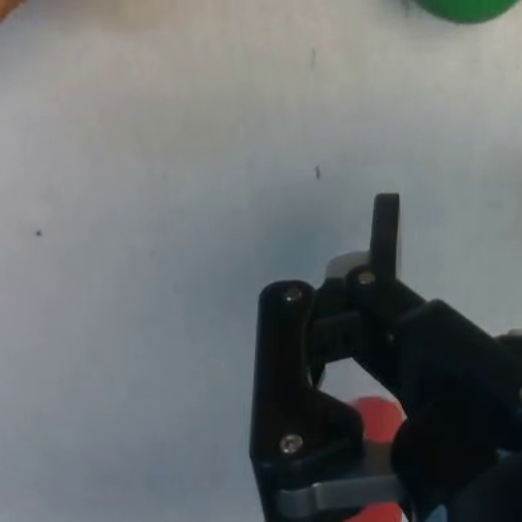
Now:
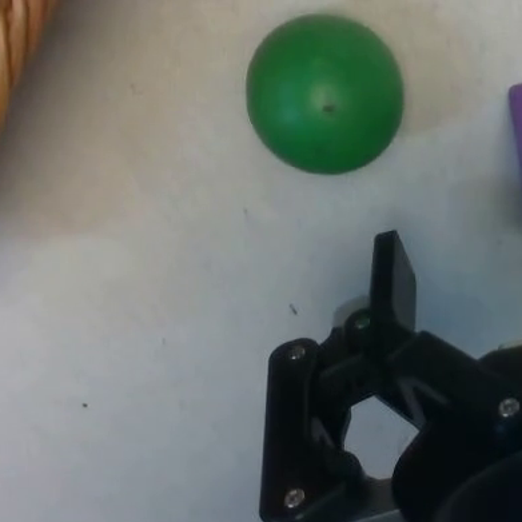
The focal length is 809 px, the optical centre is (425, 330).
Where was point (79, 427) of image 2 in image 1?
[21, 260]
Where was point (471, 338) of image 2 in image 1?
[477, 241]
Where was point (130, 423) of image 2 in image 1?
[84, 266]
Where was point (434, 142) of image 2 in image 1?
[521, 33]
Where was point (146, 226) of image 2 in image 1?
[201, 44]
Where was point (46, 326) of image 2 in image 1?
[35, 131]
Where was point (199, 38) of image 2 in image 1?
out of view
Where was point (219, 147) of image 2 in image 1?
out of view
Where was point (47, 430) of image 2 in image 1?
out of view
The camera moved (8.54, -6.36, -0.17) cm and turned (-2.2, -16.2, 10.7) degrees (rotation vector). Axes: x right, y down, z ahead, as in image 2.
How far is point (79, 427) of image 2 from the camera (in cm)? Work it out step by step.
Match in image 1: (21, 260)
Lens distortion: small
Corrected for the turn = (21, 260) rotated by (2.2, 16.2, -10.7) degrees = (268, 286)
Parallax in x = 268 - 79 = 189 px
Pixels from centre = 268 - 425 = -157 px
Depth = (focal length * move right - pixels from centre * move ahead) / parallax = (809 * 8.54 - (-157) * (-0.17)) / 189 = (6908.86 - 26.69) / 189 = 6882.17 / 189 = 36.4 cm
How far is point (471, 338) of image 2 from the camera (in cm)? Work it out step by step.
Match in image 1: (477, 241)
Lens distortion: small
Corrected for the turn = (477, 241) rotated by (2.2, 16.2, -10.7) degrees = (695, 172)
Parallax in x = 695 - 471 = 224 px
Pixels from centre = 695 - 425 = 270 px
Depth = (focal length * move right - pixels from centre * move ahead) / parallax = (809 * 8.54 - 270 * (-0.17)) / 224 = (6908.86 - (-45.9)) / 224 = 6954.76 / 224 = 31.0 cm
